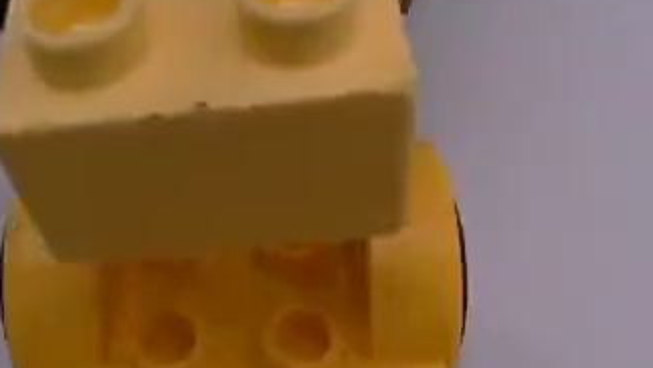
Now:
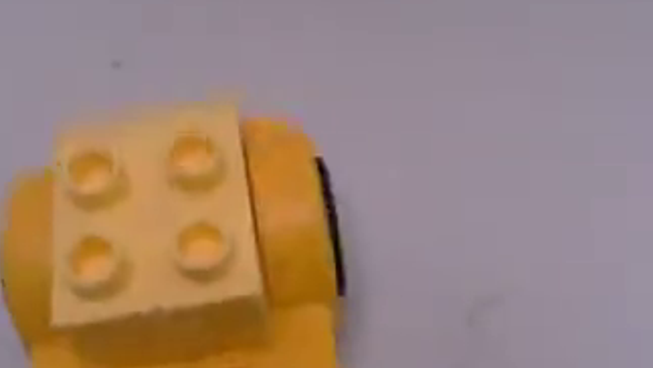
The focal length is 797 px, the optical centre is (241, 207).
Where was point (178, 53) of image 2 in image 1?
hidden
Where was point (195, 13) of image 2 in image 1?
hidden
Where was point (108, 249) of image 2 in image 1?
moved
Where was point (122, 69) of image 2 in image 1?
hidden
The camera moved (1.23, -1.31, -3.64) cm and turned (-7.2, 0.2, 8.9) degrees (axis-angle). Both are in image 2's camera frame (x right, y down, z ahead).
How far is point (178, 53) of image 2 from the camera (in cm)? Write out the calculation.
Same point in image 1: hidden, so can't triangulate
Estimated depth ≈ 19.3 cm
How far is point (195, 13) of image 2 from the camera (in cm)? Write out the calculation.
Same point in image 1: hidden, so can't triangulate
Estimated depth ≈ 19.9 cm
